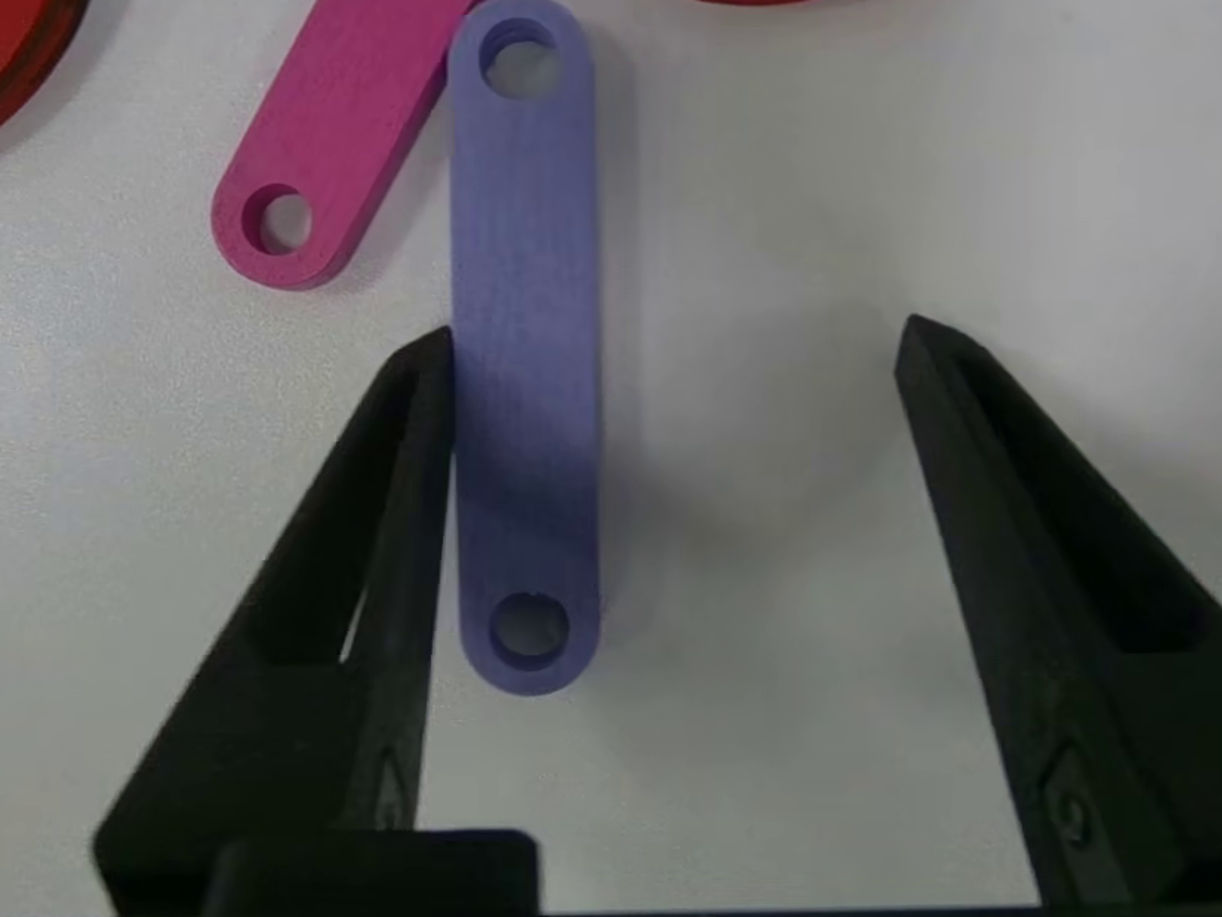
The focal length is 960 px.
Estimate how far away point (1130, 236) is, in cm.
11.1
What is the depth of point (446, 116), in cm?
11.5
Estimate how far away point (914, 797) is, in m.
0.115
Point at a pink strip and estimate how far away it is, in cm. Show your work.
Position in the image: (368, 67)
Edge pixels: (305, 22), (437, 94)
Span in pixels = √((437 - 305)² + (94 - 22)²) = 150 px
Real span ≈ 1.7 cm
Depth = focal length × real span / span in pixels = 960 × 1.7 / 150 = 10.9 cm
